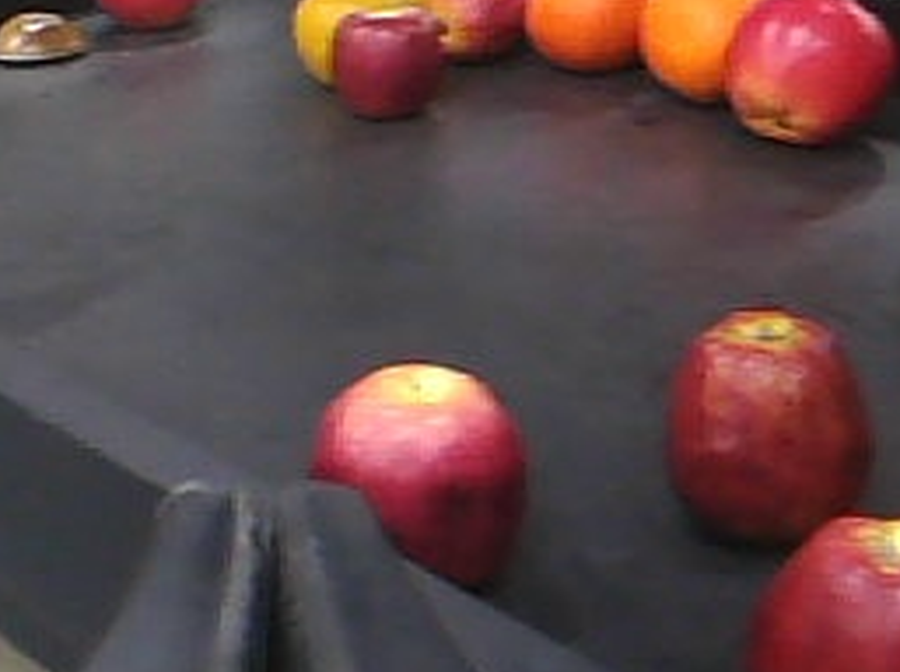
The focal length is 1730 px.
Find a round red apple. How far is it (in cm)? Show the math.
Location: (810, 54)
Edges: (737, 29), (881, 101)
Size in pixels = sqrt((881 - 737)**2 + (101 - 29)**2) = 161 px
Actual size ~ 9.3 cm
Depth = focal length * actual size / size in pixels = 1730 * 9.3 / 161 = 99.9 cm
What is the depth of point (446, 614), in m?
0.487
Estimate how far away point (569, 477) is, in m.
0.697
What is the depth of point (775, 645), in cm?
49.8
